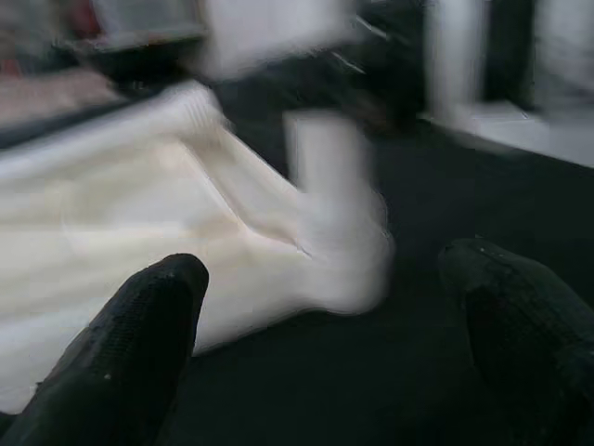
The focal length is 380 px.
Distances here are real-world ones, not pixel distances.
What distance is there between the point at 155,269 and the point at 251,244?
11.8 centimetres

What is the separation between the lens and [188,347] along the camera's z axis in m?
0.09

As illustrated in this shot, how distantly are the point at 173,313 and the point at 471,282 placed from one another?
6.5 cm

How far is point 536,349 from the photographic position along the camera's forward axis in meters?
0.06

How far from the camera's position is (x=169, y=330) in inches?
2.95

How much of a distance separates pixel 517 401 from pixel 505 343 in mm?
10

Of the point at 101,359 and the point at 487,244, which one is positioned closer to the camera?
the point at 101,359

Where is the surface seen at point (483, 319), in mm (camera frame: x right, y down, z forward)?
(39, 21, 79)

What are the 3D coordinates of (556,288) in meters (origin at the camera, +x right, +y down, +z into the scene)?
(0.046, 0.012, 0.067)

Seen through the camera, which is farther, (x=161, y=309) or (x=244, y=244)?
(x=244, y=244)

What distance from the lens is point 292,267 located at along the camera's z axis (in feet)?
0.66

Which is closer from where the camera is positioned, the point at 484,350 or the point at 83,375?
the point at 83,375

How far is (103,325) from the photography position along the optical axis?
6.6 cm

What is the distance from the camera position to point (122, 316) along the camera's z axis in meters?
0.07

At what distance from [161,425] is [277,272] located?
13.0cm

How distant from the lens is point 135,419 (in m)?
0.06

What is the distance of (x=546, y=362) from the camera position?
0.06 m

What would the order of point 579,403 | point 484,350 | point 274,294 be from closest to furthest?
point 579,403 < point 484,350 < point 274,294

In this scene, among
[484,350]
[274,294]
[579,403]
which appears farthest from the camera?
[274,294]

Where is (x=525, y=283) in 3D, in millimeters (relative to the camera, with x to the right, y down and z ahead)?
(43, 12, 70)

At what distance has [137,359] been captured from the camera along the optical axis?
0.209ft

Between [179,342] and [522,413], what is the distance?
0.222 feet
